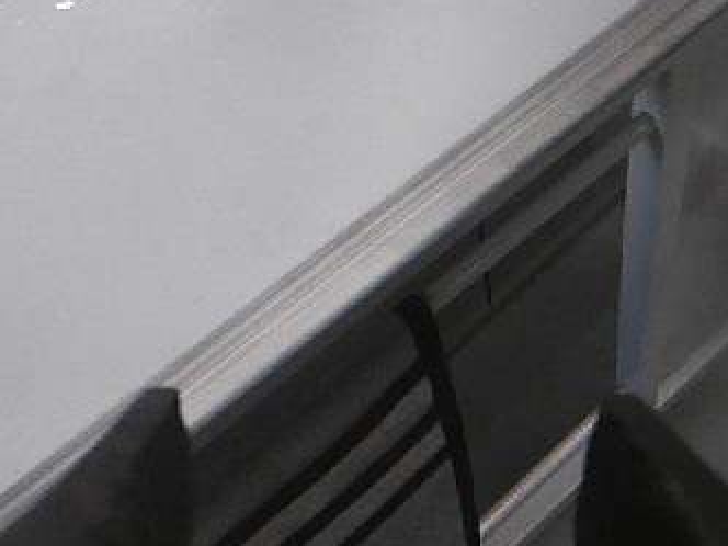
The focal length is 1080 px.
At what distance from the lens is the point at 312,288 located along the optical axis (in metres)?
0.310

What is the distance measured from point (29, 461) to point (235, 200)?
8.5 centimetres

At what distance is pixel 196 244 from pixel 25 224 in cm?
4.5

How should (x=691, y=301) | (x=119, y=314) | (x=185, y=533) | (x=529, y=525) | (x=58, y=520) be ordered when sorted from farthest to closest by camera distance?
(x=529, y=525) → (x=691, y=301) → (x=119, y=314) → (x=185, y=533) → (x=58, y=520)

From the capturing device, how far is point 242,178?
0.296 m

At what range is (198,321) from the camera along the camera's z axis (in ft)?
0.981

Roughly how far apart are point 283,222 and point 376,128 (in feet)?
0.127

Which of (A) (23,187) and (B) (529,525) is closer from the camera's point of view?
(A) (23,187)

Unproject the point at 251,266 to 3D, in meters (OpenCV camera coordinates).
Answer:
(-0.031, -0.002, 0.303)

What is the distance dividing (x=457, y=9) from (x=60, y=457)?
6.54 inches

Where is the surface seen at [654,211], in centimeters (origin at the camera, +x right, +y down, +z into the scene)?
(14.0, -3.0, 51.7)

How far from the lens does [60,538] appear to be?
8.4 centimetres

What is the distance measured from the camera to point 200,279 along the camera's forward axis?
29.7cm

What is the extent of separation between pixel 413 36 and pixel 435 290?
14.9 centimetres

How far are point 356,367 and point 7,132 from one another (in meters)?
0.189

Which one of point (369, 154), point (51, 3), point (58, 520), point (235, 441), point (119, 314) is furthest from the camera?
point (235, 441)

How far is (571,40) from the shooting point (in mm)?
335

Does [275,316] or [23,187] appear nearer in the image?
[23,187]

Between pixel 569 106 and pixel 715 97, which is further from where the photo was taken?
pixel 715 97

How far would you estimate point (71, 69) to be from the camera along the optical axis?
0.886 feet

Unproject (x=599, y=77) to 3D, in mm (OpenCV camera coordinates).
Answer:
(75, -62, 338)

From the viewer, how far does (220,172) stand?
29.3 centimetres

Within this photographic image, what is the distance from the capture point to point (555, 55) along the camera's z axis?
1.095 ft
